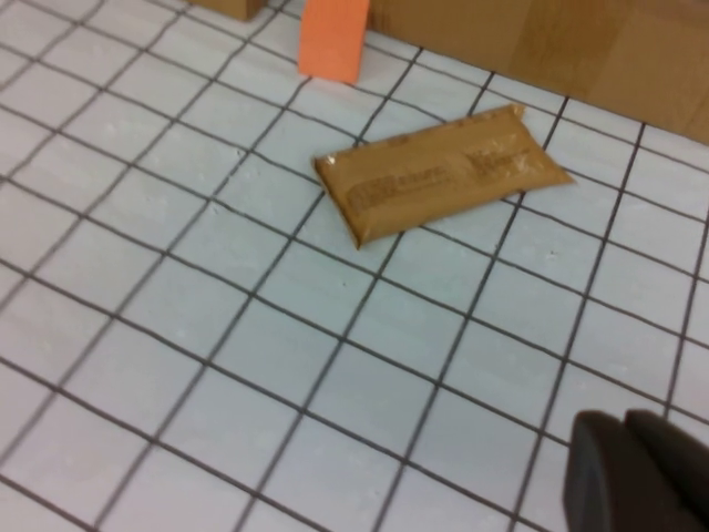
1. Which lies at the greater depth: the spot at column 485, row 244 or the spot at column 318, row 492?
The spot at column 485, row 244.
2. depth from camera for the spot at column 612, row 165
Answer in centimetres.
Approximately 38.1 centimeters.
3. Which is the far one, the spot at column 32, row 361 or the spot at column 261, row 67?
The spot at column 261, row 67.
